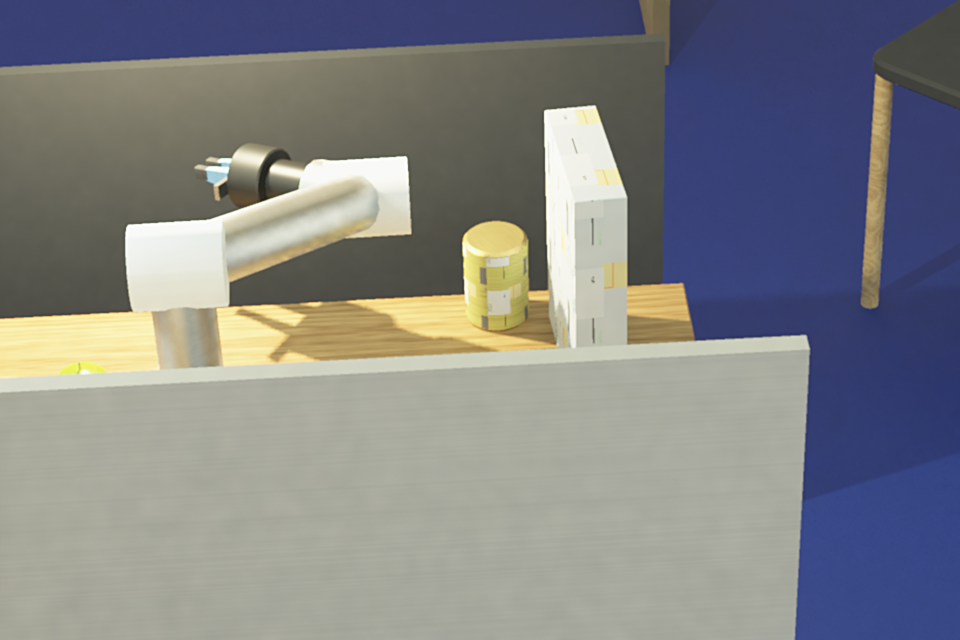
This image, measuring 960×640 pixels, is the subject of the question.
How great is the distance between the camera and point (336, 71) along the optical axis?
3214mm

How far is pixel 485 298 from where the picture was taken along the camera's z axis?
2.939m

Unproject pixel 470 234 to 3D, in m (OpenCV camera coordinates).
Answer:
(-0.011, -0.099, 2.937)

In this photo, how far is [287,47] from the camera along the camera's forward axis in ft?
16.232

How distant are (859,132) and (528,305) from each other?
70.24 inches

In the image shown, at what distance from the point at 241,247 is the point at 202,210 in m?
0.774

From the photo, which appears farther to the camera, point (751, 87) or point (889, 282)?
point (751, 87)

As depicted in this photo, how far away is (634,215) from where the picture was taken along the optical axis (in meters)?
3.358

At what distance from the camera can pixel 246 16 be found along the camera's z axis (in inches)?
199.12

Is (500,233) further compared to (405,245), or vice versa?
(405,245)

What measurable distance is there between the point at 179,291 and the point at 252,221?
0.483ft

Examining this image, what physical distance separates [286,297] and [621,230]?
0.823 metres

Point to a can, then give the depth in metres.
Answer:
[496, 276], 2.918 metres

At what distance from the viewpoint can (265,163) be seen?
2877mm

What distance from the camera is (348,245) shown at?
11.038 ft

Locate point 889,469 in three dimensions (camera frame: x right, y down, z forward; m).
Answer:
(0.615, 0.224, 3.811)

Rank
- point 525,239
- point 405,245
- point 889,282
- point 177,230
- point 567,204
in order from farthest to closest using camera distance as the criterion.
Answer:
1. point 889,282
2. point 405,245
3. point 525,239
4. point 567,204
5. point 177,230

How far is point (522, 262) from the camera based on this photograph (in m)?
2.927
